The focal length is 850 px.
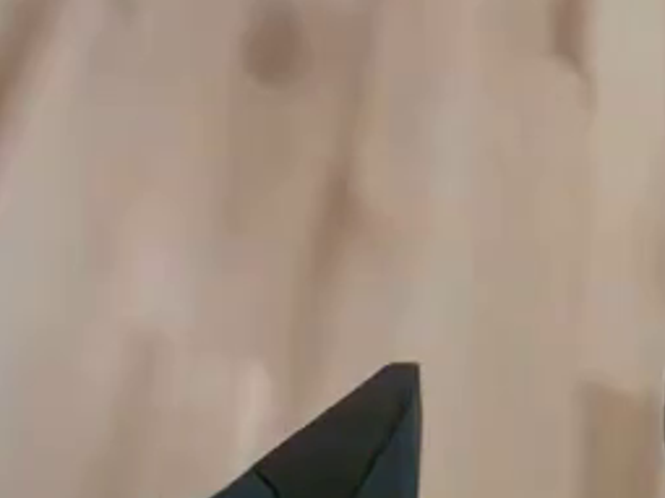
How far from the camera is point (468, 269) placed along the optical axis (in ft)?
0.877

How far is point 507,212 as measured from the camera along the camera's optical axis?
281 mm

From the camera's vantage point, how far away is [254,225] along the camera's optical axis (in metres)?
0.256

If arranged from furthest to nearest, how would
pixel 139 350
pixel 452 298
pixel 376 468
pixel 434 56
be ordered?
pixel 434 56
pixel 452 298
pixel 139 350
pixel 376 468

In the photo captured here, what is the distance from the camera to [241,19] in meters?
0.287

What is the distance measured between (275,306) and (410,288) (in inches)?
1.66

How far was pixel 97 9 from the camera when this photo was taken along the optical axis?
275mm

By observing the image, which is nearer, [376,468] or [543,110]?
[376,468]

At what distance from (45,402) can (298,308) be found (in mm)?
69

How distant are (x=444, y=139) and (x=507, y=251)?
45 millimetres

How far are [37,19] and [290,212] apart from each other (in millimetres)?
94

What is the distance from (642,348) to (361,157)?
0.371 ft

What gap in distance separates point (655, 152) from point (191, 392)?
0.633 feet

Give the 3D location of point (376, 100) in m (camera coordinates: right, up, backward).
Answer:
(0.016, 0.050, -0.287)

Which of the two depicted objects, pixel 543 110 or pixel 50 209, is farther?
pixel 543 110

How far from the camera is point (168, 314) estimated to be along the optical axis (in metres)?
0.239

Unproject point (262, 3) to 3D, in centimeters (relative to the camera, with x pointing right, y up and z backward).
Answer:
(-2.2, 8.2, -29.2)

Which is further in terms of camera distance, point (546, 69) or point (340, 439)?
point (546, 69)

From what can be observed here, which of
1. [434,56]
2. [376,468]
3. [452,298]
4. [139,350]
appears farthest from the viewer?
[434,56]

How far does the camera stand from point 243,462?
0.744 ft

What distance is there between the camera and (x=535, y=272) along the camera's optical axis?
0.899ft

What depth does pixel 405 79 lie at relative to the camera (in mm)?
294

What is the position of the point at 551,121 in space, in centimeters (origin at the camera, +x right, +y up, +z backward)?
(8.1, 4.7, -30.3)
